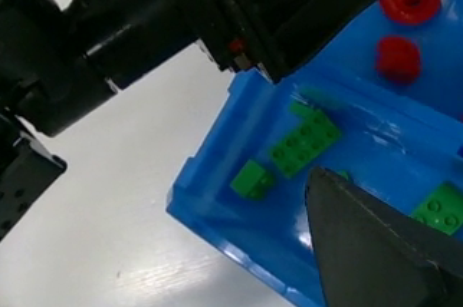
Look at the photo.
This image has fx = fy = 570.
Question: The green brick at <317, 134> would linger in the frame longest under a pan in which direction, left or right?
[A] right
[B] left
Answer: [A] right

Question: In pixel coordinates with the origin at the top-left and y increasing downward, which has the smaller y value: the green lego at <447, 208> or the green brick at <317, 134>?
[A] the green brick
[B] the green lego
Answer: [A] the green brick

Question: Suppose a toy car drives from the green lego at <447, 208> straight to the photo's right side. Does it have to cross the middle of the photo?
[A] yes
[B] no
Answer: [B] no

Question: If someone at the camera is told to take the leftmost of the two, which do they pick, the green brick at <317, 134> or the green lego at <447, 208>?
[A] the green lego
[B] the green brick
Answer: [B] the green brick

